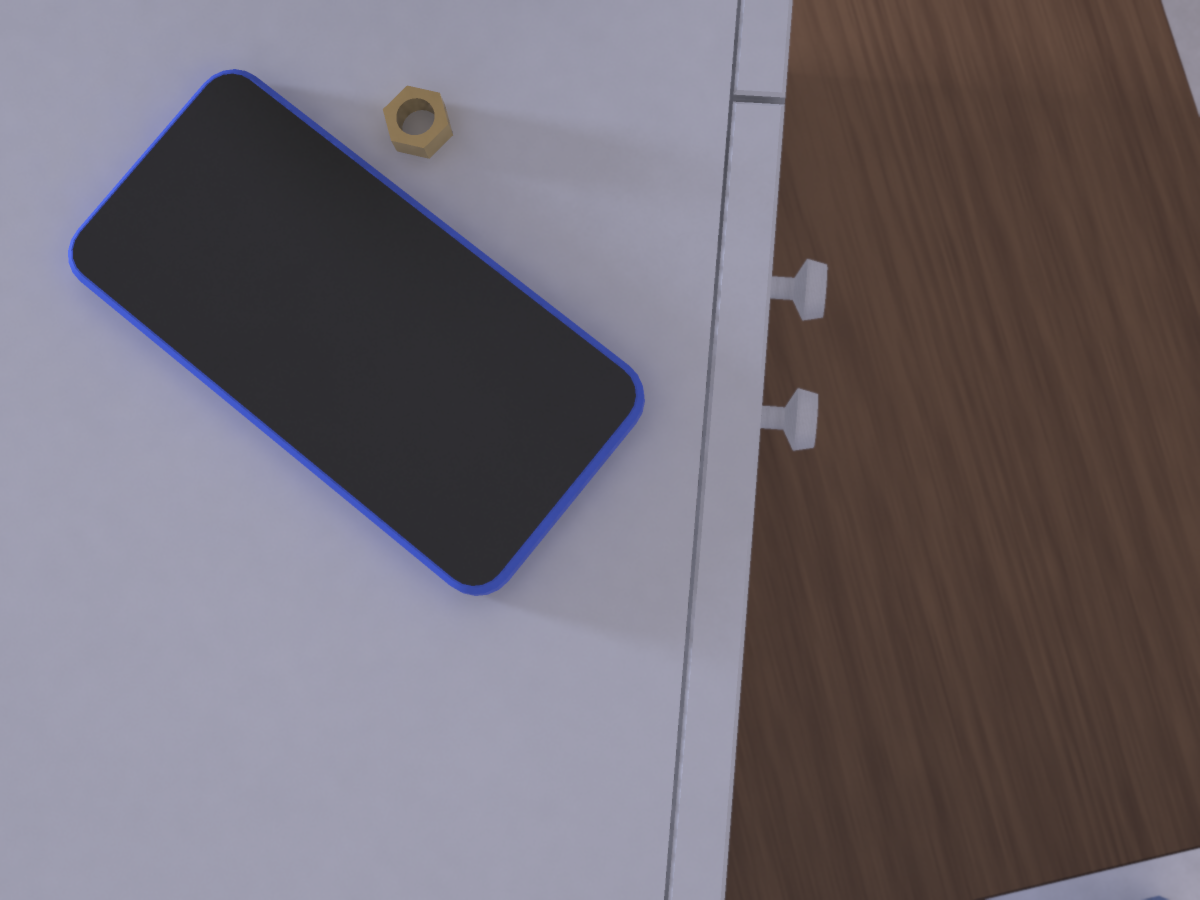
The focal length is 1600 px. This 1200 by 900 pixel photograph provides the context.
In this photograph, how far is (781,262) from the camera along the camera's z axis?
102.9 centimetres

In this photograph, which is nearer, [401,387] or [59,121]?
[401,387]

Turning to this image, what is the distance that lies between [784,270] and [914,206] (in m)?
0.094

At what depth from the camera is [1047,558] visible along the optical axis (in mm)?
985

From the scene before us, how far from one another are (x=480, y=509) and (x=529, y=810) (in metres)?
0.077

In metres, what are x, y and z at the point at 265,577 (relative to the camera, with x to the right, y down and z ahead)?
(-0.088, 0.033, 0.418)

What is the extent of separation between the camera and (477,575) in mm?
406

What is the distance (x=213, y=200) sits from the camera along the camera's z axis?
1.406ft

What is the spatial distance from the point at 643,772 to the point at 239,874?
0.348 feet

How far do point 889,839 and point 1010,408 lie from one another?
0.909 ft

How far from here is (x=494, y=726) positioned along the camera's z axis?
1.337 feet

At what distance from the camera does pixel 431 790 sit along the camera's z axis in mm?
406

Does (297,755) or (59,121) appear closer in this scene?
(297,755)

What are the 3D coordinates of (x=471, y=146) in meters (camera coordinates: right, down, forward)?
(-0.035, -0.083, 0.435)

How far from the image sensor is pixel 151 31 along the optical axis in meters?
0.447

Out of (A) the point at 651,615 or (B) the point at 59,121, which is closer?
(A) the point at 651,615

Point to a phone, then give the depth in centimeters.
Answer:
(358, 331), 41.9 centimeters

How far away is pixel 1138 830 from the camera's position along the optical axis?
3.131ft
